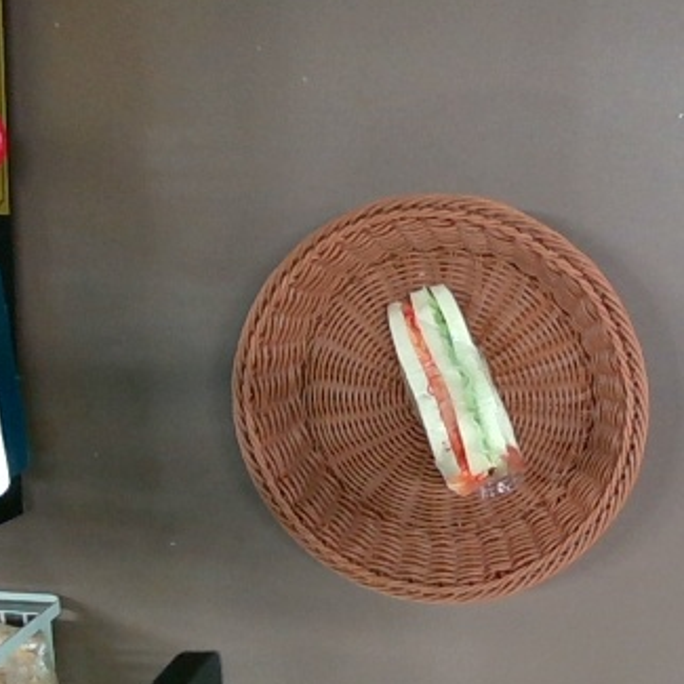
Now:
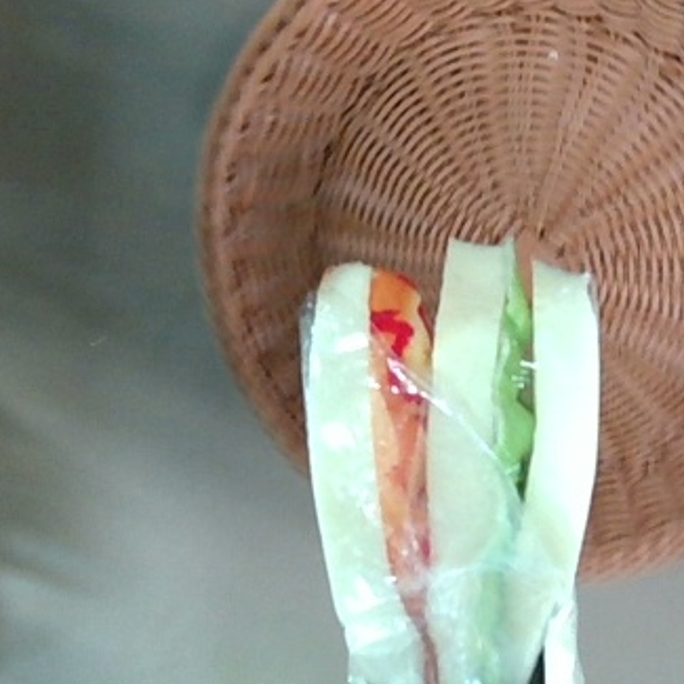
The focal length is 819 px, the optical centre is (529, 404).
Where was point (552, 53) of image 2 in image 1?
[420, 273]
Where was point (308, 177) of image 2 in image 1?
[295, 386]
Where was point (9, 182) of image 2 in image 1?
[94, 452]
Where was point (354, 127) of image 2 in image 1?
[316, 348]
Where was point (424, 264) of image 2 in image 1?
[379, 416]
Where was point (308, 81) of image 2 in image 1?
[284, 329]
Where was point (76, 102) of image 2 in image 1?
[133, 387]
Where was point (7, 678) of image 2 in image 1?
out of view
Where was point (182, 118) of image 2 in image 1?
[204, 376]
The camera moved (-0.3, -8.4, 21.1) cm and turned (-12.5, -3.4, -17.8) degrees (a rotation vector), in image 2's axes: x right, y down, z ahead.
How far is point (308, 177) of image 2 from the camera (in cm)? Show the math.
Match in image 1: (295, 386)
Lens distortion: small
Without the rotation = (295, 386) rotated by (12.5, 3.4, 17.8) degrees = (383, 142)
Parallax in x = 383 - 308 = 75 px
Pixels from centre = 383 - 529 = -146 px
Depth = (focal length * move right - pixels from centre * move ahead) / parallax = (819 * (-0.3) - (-146) * 21.1) / 75 = (-245.7 - (-3080.6)) / 75 = 2834.9 / 75 = 37.8 cm
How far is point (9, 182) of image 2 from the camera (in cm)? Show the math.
Match in image 1: (94, 452)
Lens distortion: small
Without the rotation = (94, 452) rotated by (12.5, 3.4, 17.8) degrees = (176, 147)
Parallax in x = 176 - 9 = 167 px
Pixels from centre = 176 - 529 = -353 px
Depth = (focal length * move right - pixels from centre * move ahead) / parallax = (819 * (-0.3) - (-353) * 21.1) / 167 = (-245.7 - (-7448.3)) / 167 = 7202.6 / 167 = 43.1 cm
